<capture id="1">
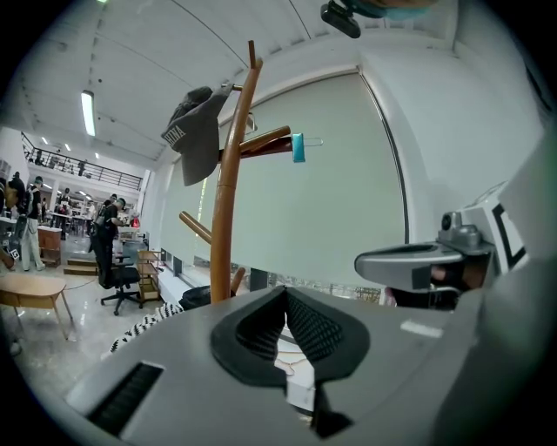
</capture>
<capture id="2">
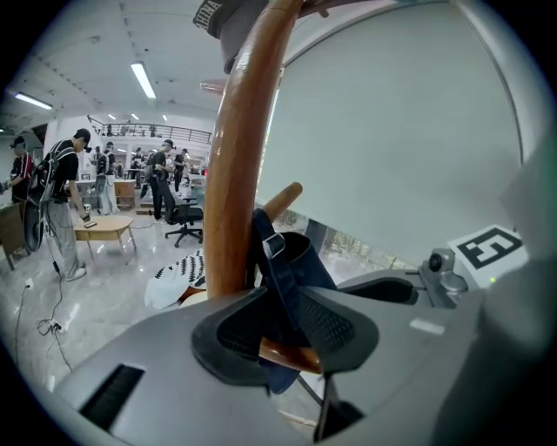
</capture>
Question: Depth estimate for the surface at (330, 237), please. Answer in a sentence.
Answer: The surface at (330, 237) lies at roughly 0.88 meters from the camera.

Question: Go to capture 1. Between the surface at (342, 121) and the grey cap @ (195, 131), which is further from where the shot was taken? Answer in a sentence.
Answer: Of the grey cap @ (195, 131) and the surface at (342, 121), the one with the larger depth is the surface at (342, 121).

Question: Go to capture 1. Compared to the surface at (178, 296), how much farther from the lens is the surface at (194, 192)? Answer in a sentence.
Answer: Seen from the camera, the surface at (194, 192) lies further off than the surface at (178, 296) by about 0.32 meters.

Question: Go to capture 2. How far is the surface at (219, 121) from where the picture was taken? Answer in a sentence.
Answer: From where the picture was taken, the surface at (219, 121) is about 0.07 meters away.

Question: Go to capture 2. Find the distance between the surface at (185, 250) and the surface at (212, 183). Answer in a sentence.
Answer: The real-world distance between the surface at (185, 250) and the surface at (212, 183) is approximately 2.04 meters.

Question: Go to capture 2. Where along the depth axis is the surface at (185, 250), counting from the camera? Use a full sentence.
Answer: The distance between the camera and the surface at (185, 250) comes out to 1.59 meters.

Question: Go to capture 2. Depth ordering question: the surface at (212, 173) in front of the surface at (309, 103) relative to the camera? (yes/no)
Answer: yes

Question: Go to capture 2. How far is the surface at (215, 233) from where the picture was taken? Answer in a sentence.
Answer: The estimated depth of the surface at (215, 233) from the camera is 0.07 meters.

